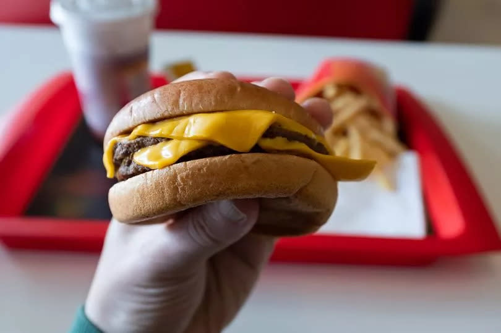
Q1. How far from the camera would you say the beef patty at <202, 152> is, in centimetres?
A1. From the viewpoint of this photo, the beef patty at <202, 152> is 30.8 cm away.

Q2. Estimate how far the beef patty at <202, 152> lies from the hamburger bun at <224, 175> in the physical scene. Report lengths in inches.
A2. Straight-line distance, the hamburger bun at <224, 175> to the beef patty at <202, 152>: 0.8 in.

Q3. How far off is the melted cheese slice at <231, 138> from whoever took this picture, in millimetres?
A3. Along the camera's viewing axis, the melted cheese slice at <231, 138> is 300 mm out.

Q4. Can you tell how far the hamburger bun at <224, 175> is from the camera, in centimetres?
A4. From the lens, the hamburger bun at <224, 175> is about 29.4 cm away.

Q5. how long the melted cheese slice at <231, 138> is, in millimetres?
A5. Physically, the melted cheese slice at <231, 138> is about 109 mm in length.

